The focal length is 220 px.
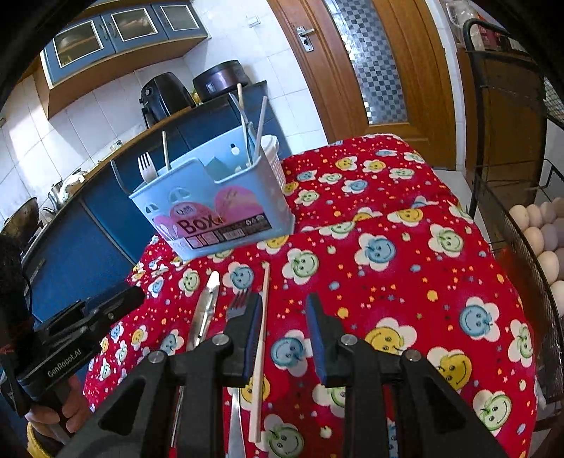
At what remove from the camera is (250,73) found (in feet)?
3.549

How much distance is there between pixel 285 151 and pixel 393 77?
34.93 inches

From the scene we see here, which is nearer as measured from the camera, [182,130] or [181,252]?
[181,252]

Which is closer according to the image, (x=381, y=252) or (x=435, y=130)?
(x=381, y=252)

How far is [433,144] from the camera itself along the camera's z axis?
978 mm

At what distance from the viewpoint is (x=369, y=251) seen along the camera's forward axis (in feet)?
0.626

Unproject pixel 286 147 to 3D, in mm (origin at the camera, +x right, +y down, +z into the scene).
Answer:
(28, -681, 1411)

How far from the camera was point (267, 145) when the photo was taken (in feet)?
0.990

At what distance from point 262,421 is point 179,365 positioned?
0.103m

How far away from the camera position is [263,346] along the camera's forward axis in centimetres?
16.5

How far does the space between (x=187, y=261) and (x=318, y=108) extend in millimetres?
1236

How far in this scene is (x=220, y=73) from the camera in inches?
34.99

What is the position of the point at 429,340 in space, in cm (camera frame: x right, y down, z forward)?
(10.1, 6.6, 11.3)

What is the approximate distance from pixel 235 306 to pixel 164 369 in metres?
0.144

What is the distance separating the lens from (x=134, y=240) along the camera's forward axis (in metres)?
0.597

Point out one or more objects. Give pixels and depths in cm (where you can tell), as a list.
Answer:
- black wire rack (511, 176)
- red flowered cloth (405, 282): 15.4 cm
- fork (240, 303)
- chopstick (261, 338)

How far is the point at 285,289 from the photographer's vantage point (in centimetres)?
20.6

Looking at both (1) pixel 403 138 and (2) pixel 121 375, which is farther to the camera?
(1) pixel 403 138
